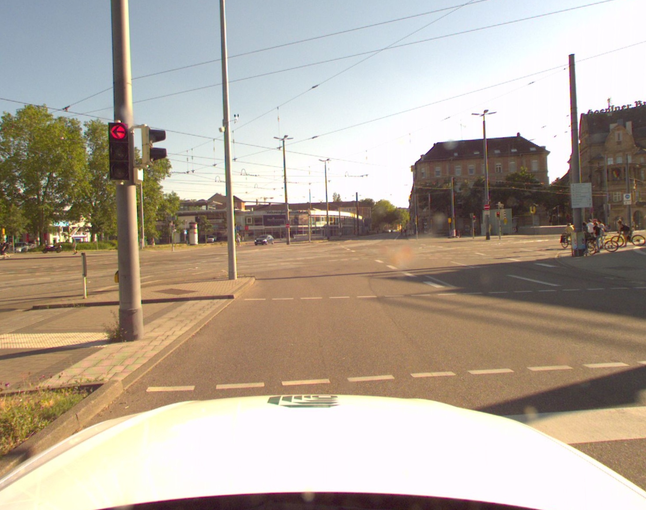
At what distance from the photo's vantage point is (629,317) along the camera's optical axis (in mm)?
7972

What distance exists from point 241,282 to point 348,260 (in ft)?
34.3

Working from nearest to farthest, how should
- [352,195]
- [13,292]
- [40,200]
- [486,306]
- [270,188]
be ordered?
[486,306] → [13,292] → [270,188] → [352,195] → [40,200]

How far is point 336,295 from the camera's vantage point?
10.9 metres

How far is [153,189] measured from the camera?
69.0m

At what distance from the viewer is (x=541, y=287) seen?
12.1 m

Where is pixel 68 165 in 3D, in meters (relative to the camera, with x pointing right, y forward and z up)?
(-33.56, 53.77, 11.59)

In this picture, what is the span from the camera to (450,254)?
25.9 meters

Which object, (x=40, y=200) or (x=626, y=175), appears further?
(x=626, y=175)

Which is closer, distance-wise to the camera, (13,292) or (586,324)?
(586,324)

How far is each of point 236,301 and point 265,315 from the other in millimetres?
1865

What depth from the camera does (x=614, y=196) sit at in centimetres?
8286

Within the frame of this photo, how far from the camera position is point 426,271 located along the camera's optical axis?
16.8 meters

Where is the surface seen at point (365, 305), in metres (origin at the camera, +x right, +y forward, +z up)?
(0.90, 9.43, -1.05)

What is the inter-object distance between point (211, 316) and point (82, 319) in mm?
2595

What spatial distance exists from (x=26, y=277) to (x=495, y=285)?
1934 centimetres

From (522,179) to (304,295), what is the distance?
249 ft

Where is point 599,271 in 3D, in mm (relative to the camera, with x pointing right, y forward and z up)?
(10045, 16368, -568)

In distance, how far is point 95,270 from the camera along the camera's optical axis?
2196 centimetres

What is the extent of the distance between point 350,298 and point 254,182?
21936 mm

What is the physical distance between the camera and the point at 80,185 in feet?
182

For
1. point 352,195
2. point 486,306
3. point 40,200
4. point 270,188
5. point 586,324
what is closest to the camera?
point 586,324
